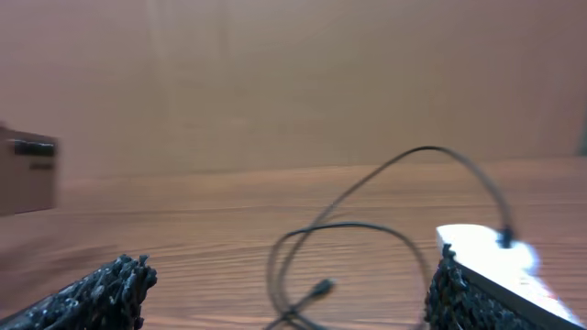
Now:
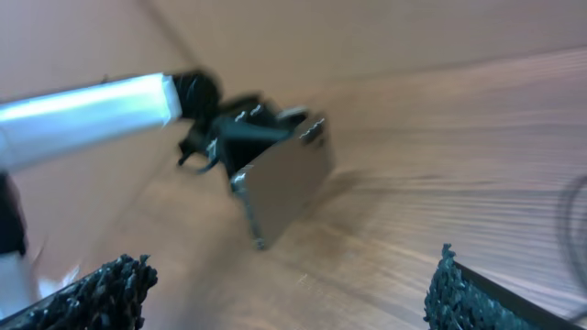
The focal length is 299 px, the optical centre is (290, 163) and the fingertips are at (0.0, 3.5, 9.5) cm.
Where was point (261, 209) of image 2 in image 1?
out of view
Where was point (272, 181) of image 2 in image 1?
out of view
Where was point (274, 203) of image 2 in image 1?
out of view
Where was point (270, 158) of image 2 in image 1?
out of view
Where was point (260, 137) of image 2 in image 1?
out of view
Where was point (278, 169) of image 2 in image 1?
out of view
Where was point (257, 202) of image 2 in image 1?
out of view
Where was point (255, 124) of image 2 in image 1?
out of view
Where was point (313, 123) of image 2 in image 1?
[36, 140]
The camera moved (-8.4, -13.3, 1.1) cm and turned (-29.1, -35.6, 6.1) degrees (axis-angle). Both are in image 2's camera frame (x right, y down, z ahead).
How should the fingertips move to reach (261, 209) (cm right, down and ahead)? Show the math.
In image 1: out of view, so can't triangulate
Depth by eye ~ 25.8 cm
Right of the camera = (x - centre x) * depth / focal length = (261 - 290) * 25.8 / 299 = -2.5 cm
Down from the camera = (y - centre y) * depth / focal length = (209 - 163) * 25.8 / 299 = 4.0 cm
From the fingertips = (right, down, depth) - fingertips = (-2.5, 4.0, 25.8) - (0.0, 3.5, 9.5) = (-2.5, 0.5, 16.3) cm
Between the fingers? no
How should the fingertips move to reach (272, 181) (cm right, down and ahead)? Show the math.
In image 1: out of view, so can't triangulate
Depth by eye ~ 27.1 cm
Right of the camera = (x - centre x) * depth / focal length = (272 - 290) * 27.1 / 299 = -1.6 cm
Down from the camera = (y - centre y) * depth / focal length = (181 - 163) * 27.1 / 299 = 1.6 cm
From the fingertips = (right, down, depth) - fingertips = (-1.6, 1.6, 27.1) - (0.0, 3.5, 9.5) = (-1.6, -1.9, 17.6) cm
Between the fingers? no
